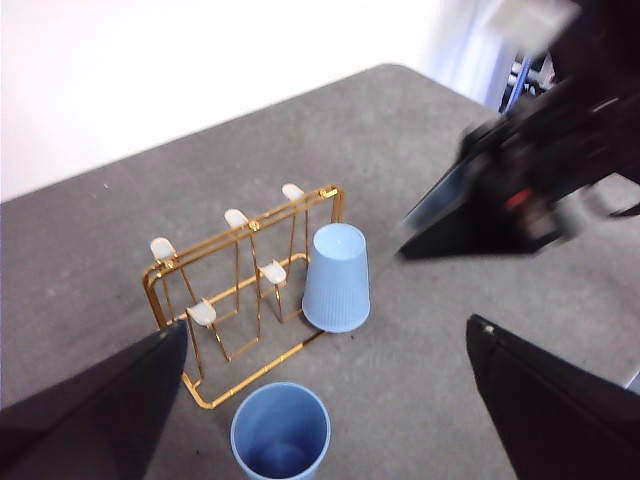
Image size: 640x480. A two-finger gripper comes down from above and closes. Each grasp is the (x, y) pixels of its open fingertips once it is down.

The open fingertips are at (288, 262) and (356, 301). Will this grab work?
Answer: No

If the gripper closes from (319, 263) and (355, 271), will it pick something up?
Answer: No

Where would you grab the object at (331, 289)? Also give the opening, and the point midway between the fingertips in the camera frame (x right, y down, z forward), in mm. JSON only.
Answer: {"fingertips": [[300, 261], [375, 269]], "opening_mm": 83, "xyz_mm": [12, 27, 502]}

